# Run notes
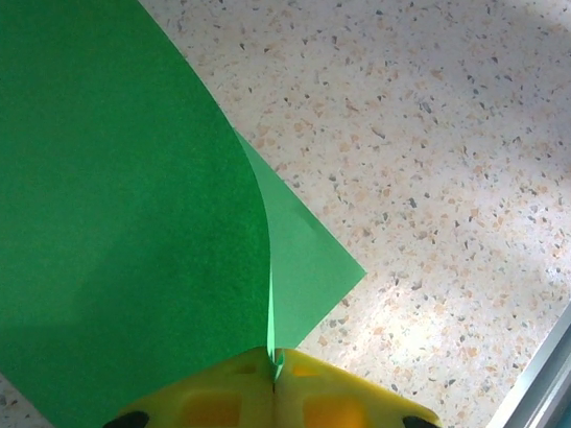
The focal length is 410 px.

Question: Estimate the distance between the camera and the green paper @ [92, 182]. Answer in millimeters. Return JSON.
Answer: {"result_mm": 121}

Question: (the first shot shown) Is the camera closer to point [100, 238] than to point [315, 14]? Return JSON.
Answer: {"result": true}

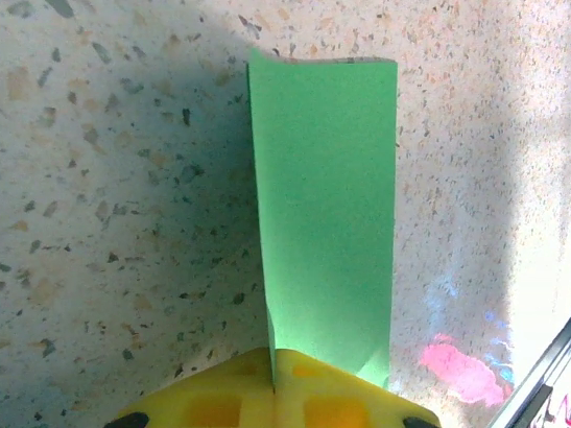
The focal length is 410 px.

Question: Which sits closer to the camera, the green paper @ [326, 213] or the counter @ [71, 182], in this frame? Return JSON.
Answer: {"result": "counter"}

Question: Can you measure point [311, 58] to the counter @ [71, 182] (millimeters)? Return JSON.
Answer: {"result_mm": 67}

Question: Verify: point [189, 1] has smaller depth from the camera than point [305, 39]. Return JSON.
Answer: {"result": true}

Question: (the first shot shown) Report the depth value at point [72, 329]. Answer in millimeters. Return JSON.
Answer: {"result_mm": 113}

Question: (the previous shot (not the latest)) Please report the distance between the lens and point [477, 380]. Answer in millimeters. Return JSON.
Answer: {"result_mm": 153}

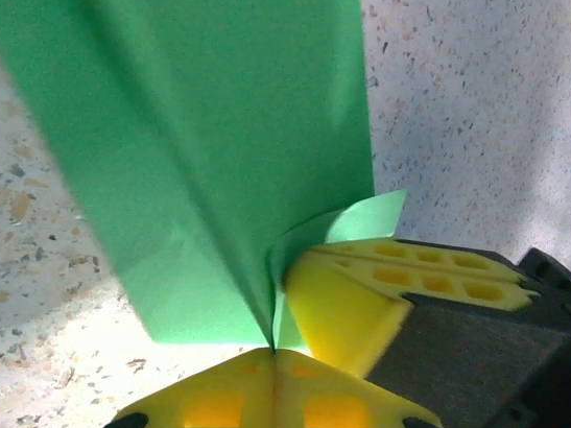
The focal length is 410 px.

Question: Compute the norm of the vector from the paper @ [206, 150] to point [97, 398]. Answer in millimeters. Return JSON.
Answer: {"result_mm": 72}

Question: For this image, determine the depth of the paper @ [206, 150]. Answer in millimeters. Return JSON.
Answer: {"result_mm": 103}

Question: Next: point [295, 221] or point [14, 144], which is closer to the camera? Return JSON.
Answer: {"result": "point [14, 144]"}

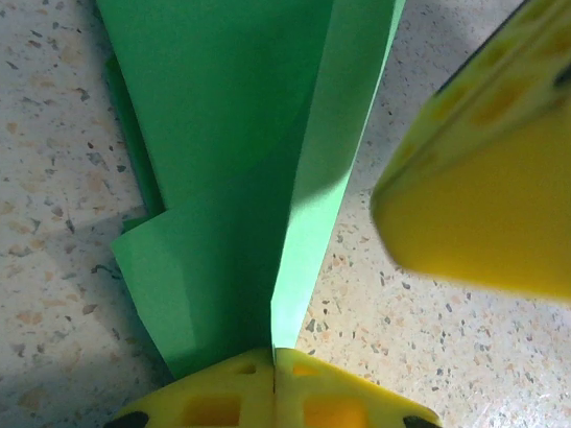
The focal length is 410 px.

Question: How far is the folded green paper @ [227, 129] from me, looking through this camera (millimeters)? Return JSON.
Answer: {"result_mm": 110}

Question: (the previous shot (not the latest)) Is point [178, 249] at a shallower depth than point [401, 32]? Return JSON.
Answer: {"result": true}

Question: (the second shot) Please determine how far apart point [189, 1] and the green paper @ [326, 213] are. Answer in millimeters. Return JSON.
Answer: {"result_mm": 66}

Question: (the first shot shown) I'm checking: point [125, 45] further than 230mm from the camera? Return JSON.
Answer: {"result": false}

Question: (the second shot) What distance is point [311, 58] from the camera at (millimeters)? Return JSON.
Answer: {"result_mm": 107}

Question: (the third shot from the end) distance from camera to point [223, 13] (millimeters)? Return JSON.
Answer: {"result_mm": 87}

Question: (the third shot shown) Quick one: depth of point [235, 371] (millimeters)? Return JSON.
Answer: {"result_mm": 78}

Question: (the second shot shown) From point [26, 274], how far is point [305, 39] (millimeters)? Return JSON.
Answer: {"result_mm": 83}

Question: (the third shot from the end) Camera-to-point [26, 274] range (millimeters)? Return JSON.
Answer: {"result_mm": 69}

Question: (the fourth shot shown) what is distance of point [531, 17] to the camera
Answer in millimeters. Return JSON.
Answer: {"result_mm": 81}

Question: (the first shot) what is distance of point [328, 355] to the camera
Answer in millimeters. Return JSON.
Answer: {"result_mm": 137}

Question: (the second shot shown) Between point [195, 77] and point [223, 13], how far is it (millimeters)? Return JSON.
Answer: {"result_mm": 16}

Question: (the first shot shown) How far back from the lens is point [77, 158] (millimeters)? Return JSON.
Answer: {"result_mm": 121}

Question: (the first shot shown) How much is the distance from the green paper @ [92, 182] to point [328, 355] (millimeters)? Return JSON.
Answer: {"result_mm": 94}

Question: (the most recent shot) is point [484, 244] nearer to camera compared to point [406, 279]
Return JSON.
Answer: {"result": true}

